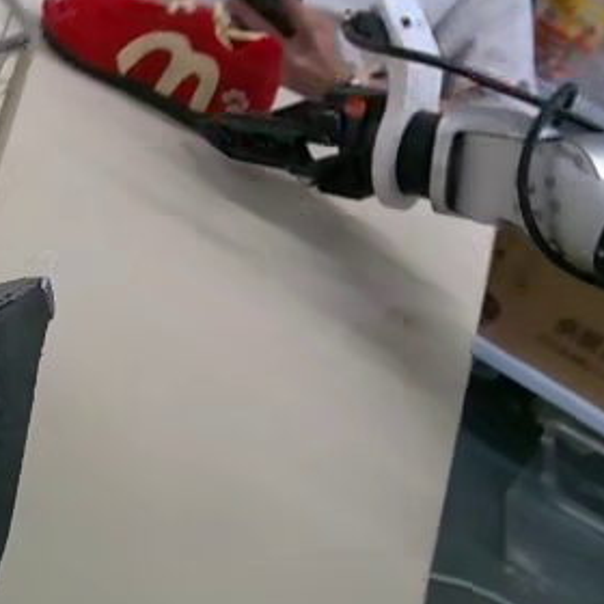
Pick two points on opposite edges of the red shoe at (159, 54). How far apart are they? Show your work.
True span ≈ 6.0 cm
Endpoints: (151, 101), (168, 8)
Apparent span = √((168 − 151)² + (101 − 8)²) = 95 px
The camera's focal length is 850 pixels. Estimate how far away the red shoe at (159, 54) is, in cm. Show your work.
Depth = focal length × true span / apparent span = 850 × 6.0 / 95 = 53.7 cm
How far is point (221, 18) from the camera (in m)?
0.53
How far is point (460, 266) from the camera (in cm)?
54.0
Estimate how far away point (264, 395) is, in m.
0.34
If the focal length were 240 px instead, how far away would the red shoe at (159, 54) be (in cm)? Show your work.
Depth = focal length × true span / apparent span = 240 × 6.0 / 95 = 15.2 cm
